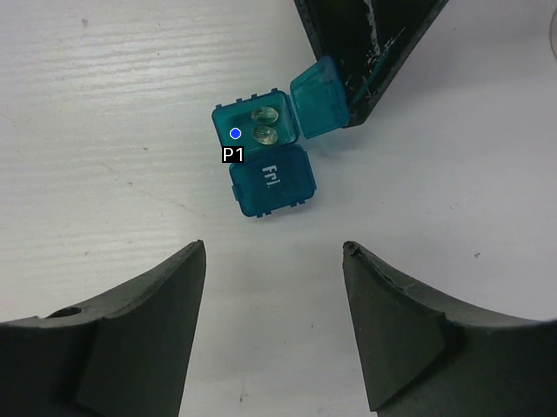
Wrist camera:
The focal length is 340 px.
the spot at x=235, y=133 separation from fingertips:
5.8 cm.
